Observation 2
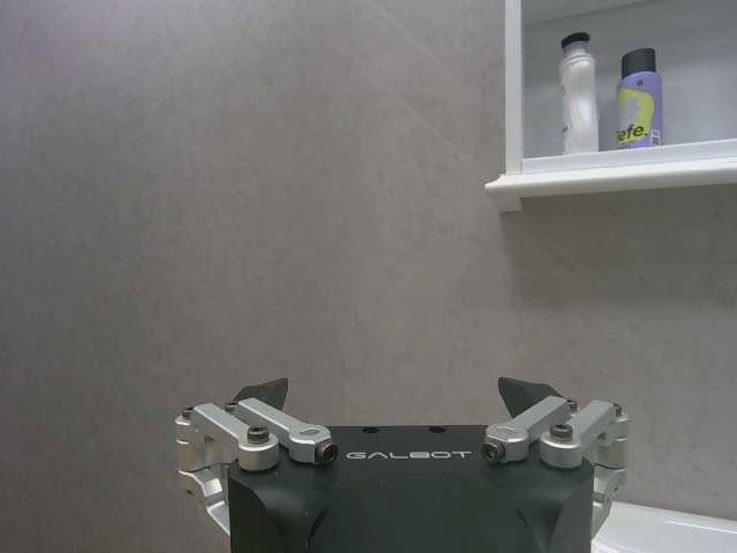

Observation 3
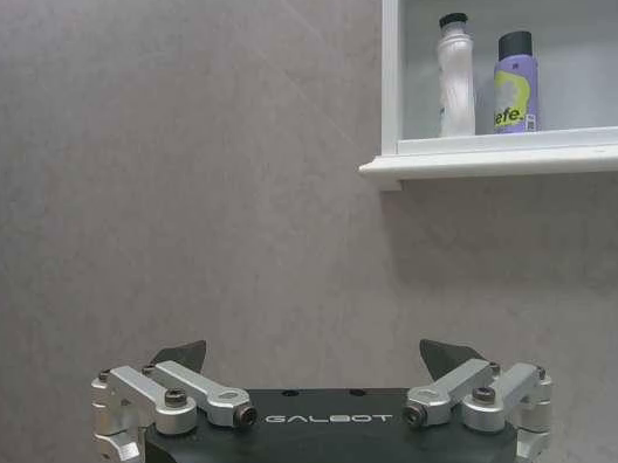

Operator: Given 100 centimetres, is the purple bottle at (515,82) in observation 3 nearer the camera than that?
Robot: yes
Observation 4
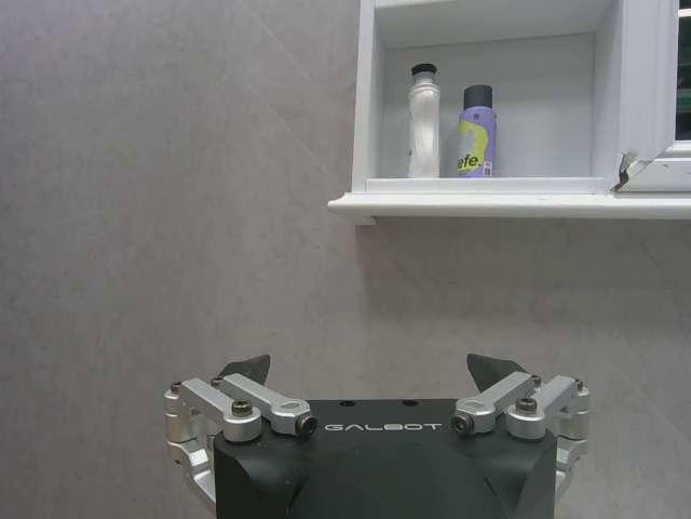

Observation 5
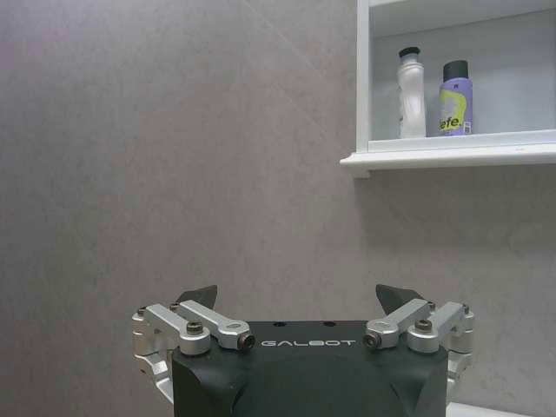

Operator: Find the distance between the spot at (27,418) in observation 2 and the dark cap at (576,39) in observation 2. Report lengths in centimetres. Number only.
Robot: 125.2
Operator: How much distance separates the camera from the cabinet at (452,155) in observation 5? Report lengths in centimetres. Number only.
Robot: 44.8
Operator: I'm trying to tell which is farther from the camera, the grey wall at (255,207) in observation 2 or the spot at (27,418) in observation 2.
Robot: spot at (27,418) in observation 2
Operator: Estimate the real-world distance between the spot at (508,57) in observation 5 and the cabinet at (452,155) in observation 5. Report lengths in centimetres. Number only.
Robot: 22.4
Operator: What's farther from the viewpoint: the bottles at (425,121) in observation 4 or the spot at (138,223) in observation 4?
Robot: spot at (138,223) in observation 4
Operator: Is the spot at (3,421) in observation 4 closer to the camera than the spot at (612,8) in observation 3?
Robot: no
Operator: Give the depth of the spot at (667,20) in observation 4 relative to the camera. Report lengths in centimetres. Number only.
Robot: 40.4
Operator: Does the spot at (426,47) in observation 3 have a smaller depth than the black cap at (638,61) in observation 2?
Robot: no
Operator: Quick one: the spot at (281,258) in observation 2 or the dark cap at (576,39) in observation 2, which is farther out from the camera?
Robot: spot at (281,258) in observation 2
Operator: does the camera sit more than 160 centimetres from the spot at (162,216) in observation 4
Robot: no
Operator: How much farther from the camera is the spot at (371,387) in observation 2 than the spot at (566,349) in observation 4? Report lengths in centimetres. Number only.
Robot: 15.7
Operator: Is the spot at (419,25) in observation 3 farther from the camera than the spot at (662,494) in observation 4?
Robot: yes
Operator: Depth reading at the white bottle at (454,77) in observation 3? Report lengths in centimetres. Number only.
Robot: 52.0
